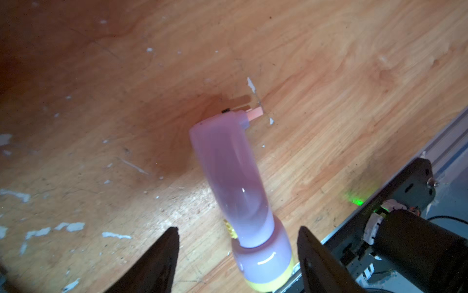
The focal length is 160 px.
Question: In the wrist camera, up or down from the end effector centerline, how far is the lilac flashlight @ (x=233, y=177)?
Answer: Up: 2.3 centimetres

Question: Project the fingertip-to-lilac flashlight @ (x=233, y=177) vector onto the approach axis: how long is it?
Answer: Approx. 1.9 centimetres

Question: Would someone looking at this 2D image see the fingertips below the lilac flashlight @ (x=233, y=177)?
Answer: Yes

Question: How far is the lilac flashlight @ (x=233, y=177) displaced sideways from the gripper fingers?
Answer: Left: 0.2 centimetres

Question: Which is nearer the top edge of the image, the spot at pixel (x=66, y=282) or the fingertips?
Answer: The fingertips

